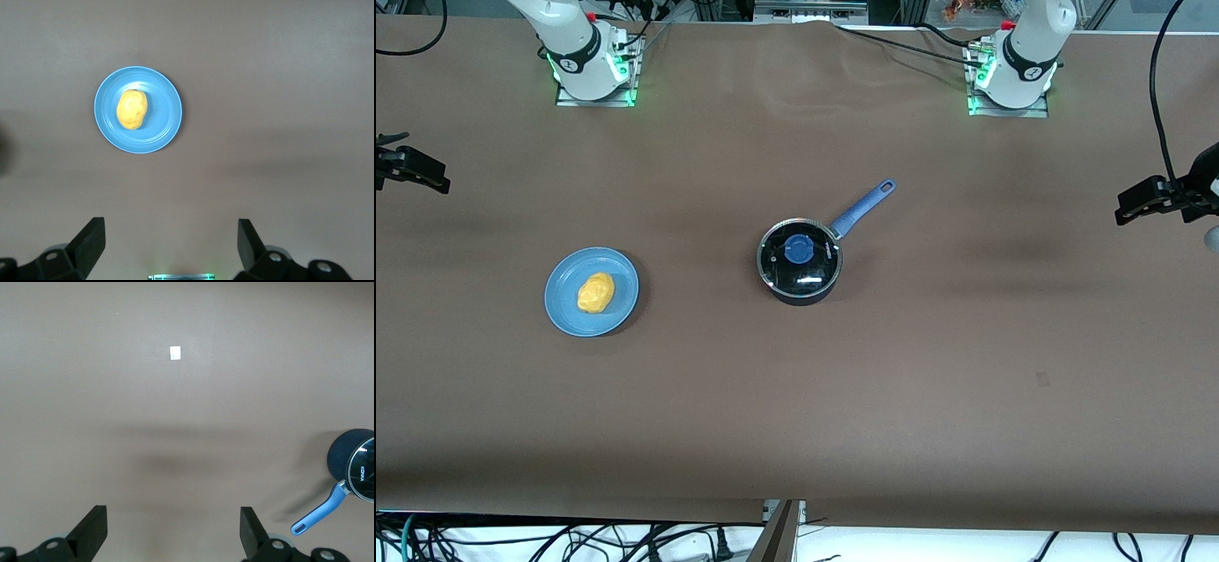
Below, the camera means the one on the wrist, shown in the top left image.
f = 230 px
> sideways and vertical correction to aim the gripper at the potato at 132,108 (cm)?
left 10.5 cm, up 9.1 cm
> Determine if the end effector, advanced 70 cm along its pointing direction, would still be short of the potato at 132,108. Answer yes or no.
no
